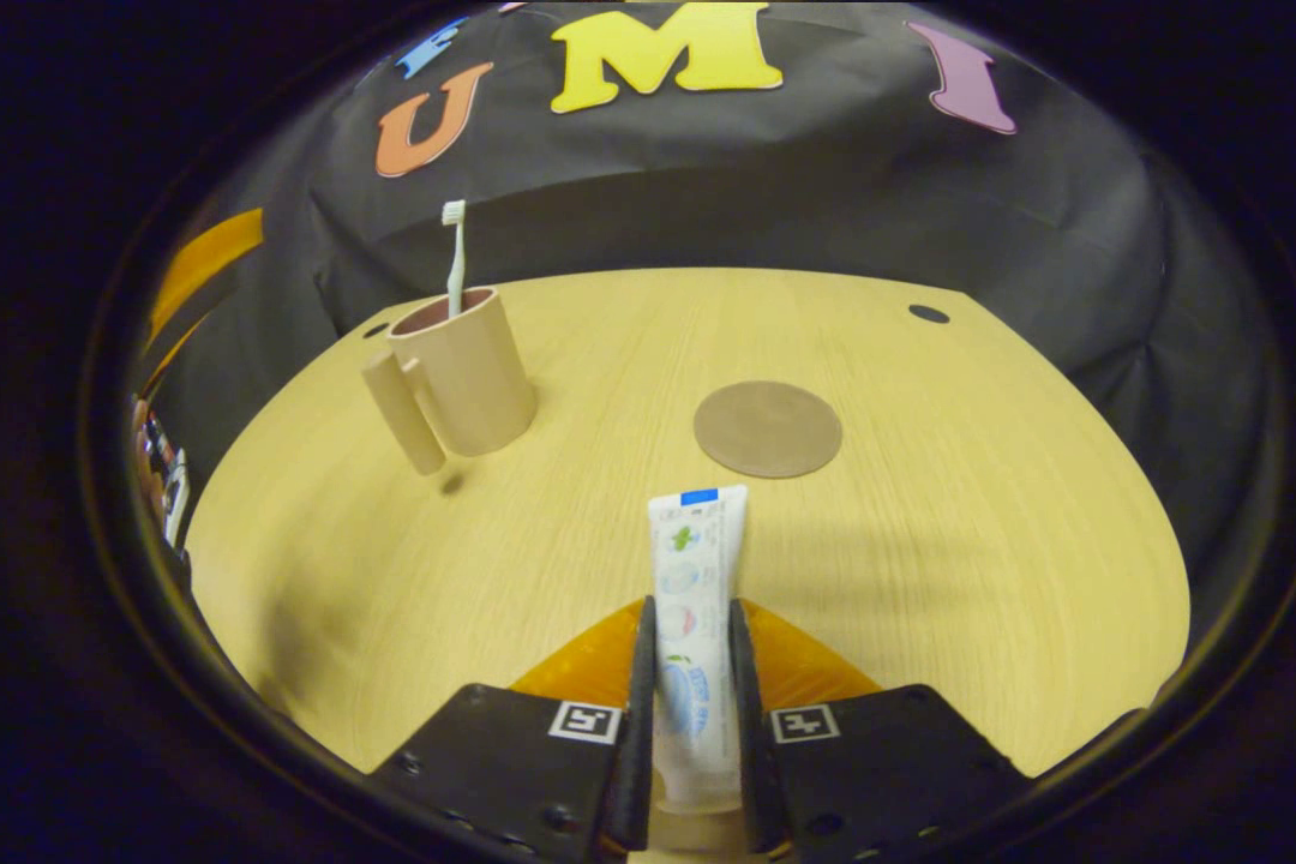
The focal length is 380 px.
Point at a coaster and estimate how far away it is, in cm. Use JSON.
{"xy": [768, 429], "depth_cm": 23.4}
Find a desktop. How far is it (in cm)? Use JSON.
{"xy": [963, 516], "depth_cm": 17.3}
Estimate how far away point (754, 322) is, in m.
0.359
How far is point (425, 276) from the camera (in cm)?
53.5
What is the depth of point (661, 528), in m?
0.156
